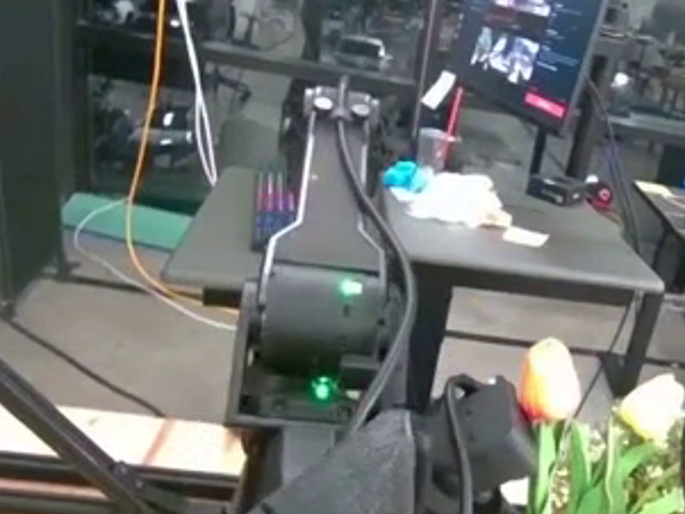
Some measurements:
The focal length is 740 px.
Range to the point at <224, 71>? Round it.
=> Somewhere near 12 ft.
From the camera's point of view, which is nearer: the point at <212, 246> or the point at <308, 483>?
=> The point at <308, 483> is nearer the lens.
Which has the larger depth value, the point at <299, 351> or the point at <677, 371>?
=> I think the point at <677, 371>.
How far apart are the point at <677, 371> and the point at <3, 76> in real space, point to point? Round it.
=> It comes to 9 ft.
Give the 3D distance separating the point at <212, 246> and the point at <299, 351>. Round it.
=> 3 ft or so.
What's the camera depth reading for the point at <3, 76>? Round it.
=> I'd say 9 ft.
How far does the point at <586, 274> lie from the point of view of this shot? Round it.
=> I'd estimate 4 ft.
